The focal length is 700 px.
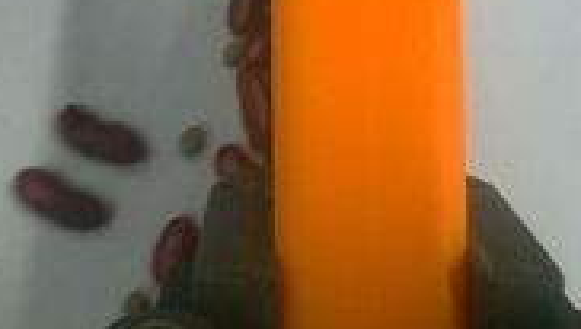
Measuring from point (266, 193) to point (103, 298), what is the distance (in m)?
0.057

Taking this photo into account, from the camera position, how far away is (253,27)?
0.479 ft

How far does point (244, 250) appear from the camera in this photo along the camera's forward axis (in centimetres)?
6.8

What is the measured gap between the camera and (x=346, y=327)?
64mm

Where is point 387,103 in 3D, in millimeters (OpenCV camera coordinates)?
(9, -6, 67)

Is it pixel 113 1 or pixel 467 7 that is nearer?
pixel 113 1

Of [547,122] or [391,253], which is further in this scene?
[547,122]

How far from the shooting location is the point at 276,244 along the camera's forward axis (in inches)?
2.68

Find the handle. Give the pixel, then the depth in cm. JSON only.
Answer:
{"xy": [371, 174], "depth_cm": 6.6}

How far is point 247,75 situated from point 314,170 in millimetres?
81

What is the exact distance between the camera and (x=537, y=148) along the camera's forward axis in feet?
0.570

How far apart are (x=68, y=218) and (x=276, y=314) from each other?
75 millimetres

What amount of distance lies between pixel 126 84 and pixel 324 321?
0.276 feet

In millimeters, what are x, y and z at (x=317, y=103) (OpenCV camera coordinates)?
(3, -6, 67)

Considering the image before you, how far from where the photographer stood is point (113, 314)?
130 mm

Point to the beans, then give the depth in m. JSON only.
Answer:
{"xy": [62, 199], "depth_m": 0.127}

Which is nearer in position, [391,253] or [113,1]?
[391,253]

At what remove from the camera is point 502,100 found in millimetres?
171

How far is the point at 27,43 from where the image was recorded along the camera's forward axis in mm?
129
